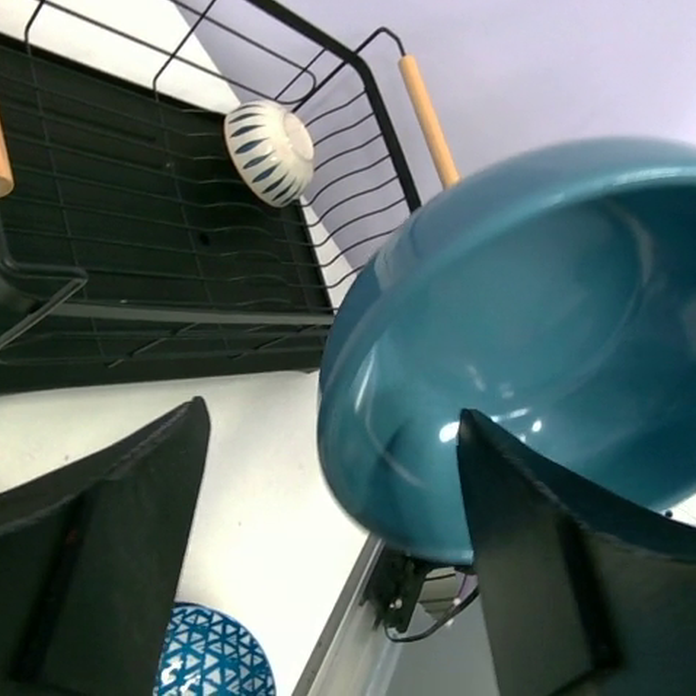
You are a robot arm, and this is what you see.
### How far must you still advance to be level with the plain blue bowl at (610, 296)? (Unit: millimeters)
29 millimeters

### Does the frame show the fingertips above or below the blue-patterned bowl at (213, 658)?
Above

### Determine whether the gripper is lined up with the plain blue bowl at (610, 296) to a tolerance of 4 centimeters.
No

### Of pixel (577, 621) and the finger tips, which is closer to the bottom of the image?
Pixel (577, 621)

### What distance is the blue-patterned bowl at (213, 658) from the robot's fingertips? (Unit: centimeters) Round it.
32 centimeters

